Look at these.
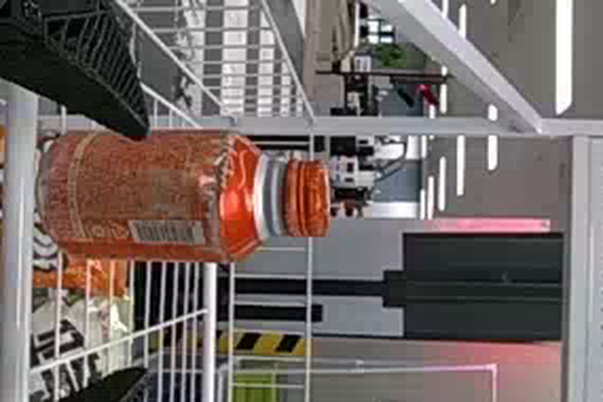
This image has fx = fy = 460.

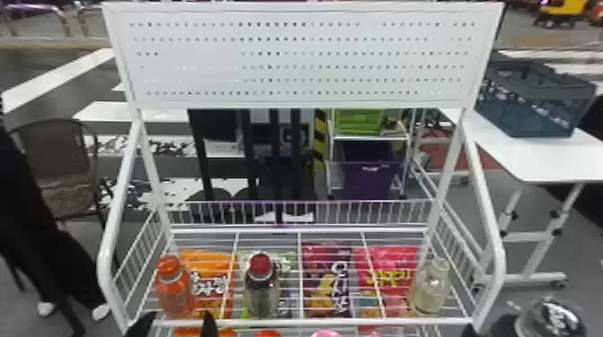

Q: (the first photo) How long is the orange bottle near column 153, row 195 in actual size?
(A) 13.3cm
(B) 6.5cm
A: A
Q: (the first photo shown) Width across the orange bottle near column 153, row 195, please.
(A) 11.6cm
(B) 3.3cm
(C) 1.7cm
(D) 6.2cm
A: D
